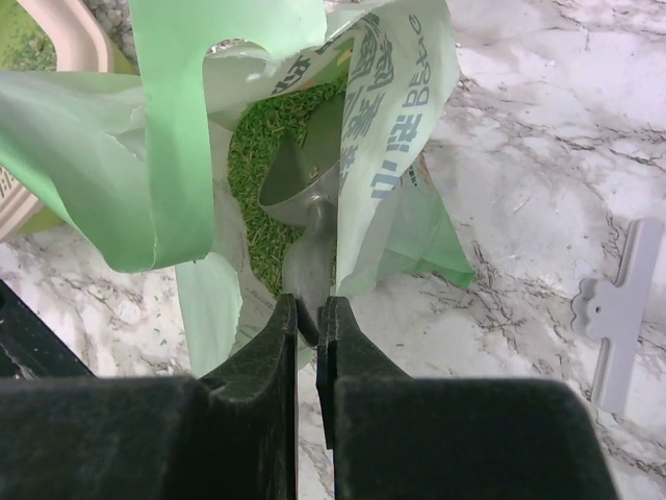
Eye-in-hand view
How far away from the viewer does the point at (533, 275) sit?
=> Depth: 13.3 inches.
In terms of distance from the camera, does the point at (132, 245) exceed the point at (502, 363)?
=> no
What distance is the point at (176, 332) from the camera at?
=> I'd estimate 17.7 inches.
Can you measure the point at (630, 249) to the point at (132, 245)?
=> The distance is about 13.6 inches.
